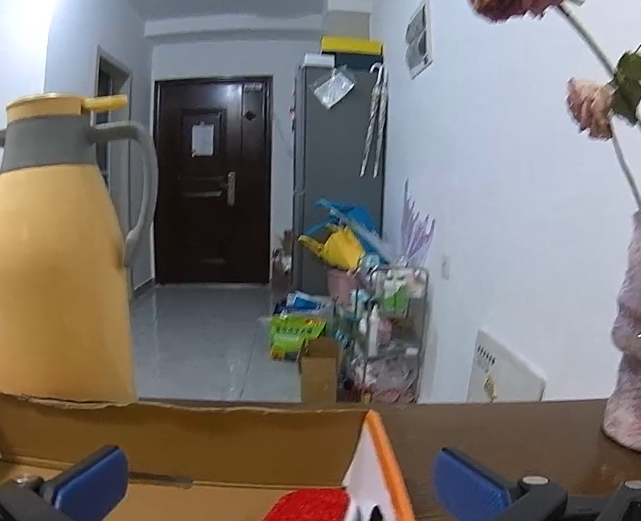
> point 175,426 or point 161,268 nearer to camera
point 175,426
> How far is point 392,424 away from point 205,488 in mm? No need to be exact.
204
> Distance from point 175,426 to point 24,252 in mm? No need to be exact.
185
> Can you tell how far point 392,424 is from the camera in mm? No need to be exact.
445
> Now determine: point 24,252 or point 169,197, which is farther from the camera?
point 169,197
